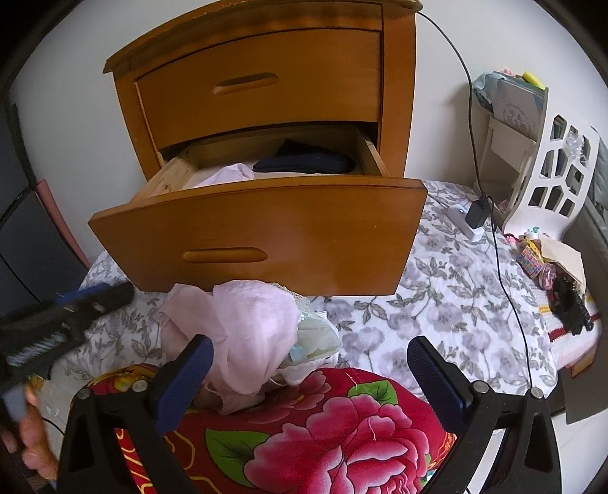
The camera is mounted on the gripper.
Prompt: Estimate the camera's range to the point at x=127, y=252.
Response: 9 inches

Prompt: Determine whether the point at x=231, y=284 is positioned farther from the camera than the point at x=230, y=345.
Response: yes

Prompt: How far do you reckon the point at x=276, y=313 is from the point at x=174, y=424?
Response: 6 inches

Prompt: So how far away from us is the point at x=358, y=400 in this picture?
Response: 6 inches

